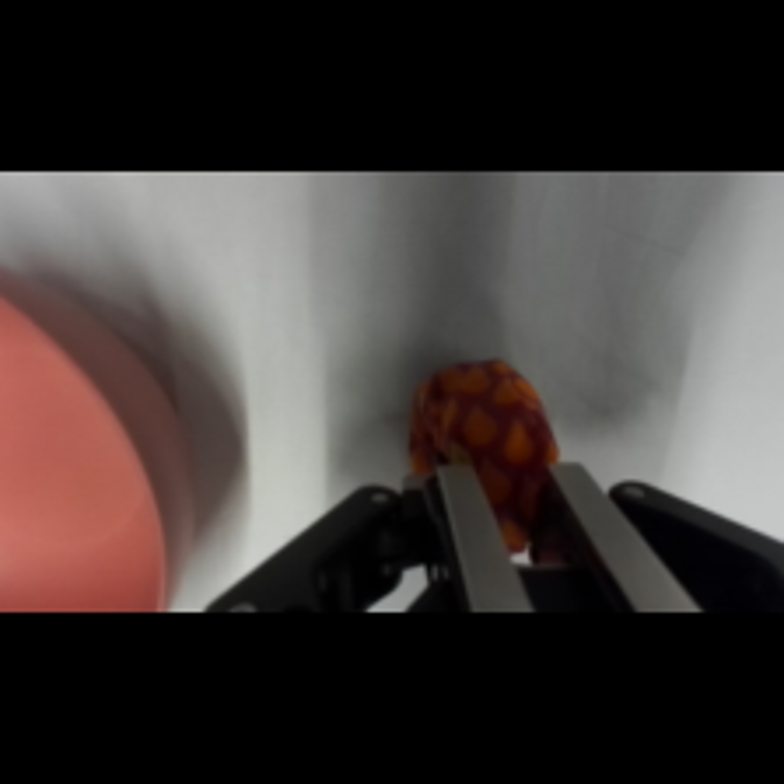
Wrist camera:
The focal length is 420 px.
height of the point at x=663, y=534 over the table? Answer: 3 inches.
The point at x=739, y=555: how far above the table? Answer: 3 inches.
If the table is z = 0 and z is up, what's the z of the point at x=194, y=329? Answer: 0 inches.
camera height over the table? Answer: 6 inches.
